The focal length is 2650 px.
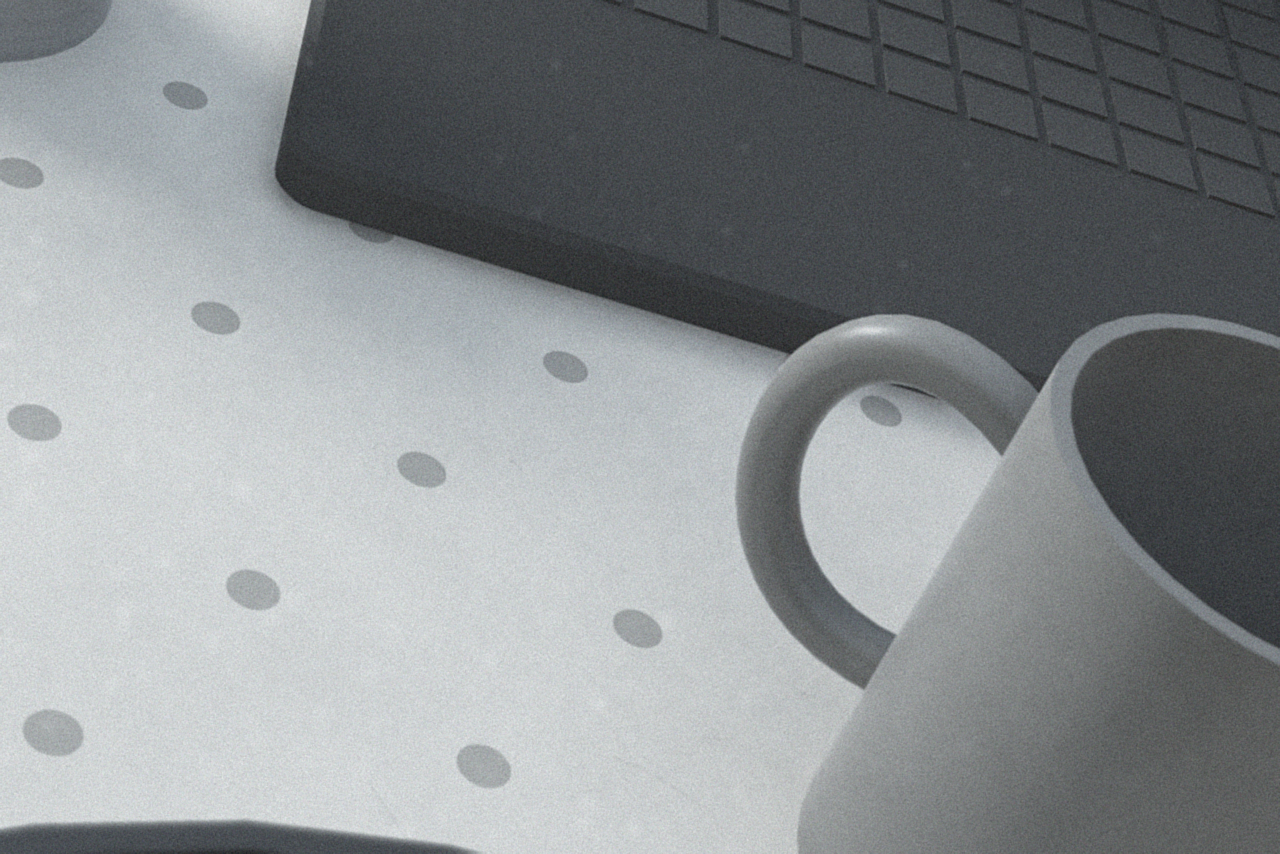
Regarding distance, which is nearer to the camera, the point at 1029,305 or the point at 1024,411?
the point at 1024,411

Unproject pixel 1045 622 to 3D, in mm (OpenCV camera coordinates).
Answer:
(53, 26, 346)

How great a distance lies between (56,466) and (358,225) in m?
0.093

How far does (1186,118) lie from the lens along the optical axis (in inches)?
23.69

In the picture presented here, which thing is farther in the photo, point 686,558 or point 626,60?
point 626,60

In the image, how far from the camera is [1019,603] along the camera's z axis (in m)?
0.350

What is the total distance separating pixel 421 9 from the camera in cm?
52.0

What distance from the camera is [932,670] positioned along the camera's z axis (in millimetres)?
369

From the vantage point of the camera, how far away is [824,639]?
15.94 inches

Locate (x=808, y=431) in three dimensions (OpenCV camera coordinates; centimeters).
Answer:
(2.5, 0.1, 39.5)

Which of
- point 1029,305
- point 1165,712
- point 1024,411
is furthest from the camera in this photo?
point 1029,305

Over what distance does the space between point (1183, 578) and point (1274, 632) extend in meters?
0.016

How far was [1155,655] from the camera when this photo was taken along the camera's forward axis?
1.097ft

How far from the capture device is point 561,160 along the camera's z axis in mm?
498

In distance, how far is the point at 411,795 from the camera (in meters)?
0.382

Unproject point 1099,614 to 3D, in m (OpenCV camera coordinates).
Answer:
(0.059, 0.024, 0.338)

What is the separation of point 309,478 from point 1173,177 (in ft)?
0.771

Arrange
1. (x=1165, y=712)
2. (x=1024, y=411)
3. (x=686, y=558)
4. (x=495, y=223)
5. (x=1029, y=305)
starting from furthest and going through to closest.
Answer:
(x=1029, y=305) → (x=495, y=223) → (x=686, y=558) → (x=1024, y=411) → (x=1165, y=712)

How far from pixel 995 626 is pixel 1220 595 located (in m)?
0.069

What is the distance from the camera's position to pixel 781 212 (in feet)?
1.678

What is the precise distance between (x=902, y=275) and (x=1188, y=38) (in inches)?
6.24

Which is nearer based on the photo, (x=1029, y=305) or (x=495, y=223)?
(x=495, y=223)

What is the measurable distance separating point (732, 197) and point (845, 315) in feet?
0.115
